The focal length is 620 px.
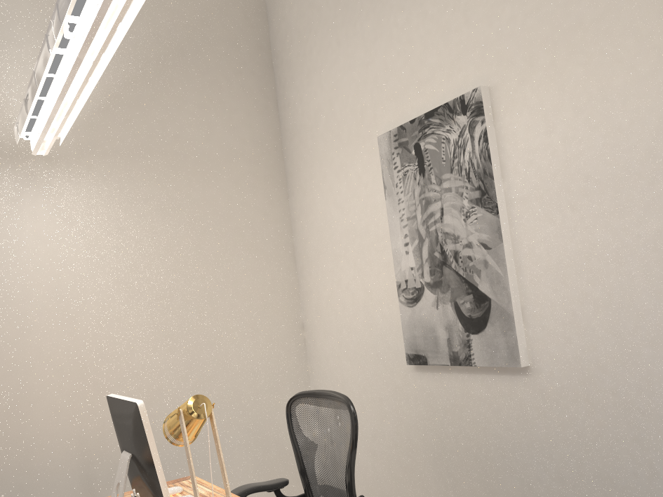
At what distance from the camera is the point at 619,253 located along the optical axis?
2201mm

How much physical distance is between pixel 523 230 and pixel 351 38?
62.5 inches

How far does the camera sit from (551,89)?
7.89ft

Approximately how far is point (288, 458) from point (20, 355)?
1696 millimetres

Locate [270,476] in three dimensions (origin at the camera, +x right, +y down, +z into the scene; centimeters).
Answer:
(-38, 140, 381)

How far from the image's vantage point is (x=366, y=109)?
3.39 meters

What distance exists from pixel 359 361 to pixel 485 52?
180cm

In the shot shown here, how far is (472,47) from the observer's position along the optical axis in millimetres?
2730

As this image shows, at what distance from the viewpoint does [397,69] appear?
124 inches

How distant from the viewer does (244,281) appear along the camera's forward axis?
3903 millimetres

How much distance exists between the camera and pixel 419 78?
9.93 ft

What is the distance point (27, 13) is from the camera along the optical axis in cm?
344

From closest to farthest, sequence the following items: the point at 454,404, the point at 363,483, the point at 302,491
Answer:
the point at 454,404 < the point at 363,483 < the point at 302,491

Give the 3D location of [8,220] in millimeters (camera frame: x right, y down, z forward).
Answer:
(-1691, -147, 3231)

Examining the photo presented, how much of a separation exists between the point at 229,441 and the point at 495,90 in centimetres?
248

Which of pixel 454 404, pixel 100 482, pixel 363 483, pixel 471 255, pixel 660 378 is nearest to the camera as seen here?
pixel 660 378

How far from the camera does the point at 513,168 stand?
8.44ft

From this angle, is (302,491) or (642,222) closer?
(642,222)

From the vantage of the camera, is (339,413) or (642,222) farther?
(339,413)

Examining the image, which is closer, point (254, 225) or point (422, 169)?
point (422, 169)

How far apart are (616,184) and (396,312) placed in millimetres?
1367

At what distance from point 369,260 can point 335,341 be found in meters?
0.63

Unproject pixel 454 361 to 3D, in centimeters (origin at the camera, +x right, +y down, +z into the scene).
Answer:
(56, 52, 285)
